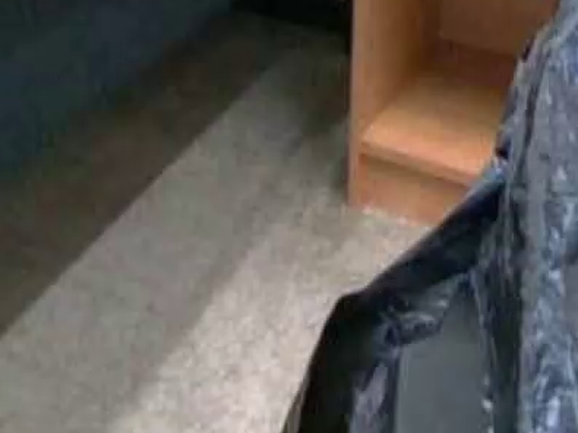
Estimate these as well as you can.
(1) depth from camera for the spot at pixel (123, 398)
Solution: 65 centimeters
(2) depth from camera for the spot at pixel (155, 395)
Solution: 65 centimeters
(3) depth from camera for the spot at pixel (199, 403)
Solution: 65 centimeters
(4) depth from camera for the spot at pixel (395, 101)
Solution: 89 centimeters
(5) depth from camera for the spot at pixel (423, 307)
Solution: 14 centimeters
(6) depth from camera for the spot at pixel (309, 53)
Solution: 115 centimeters
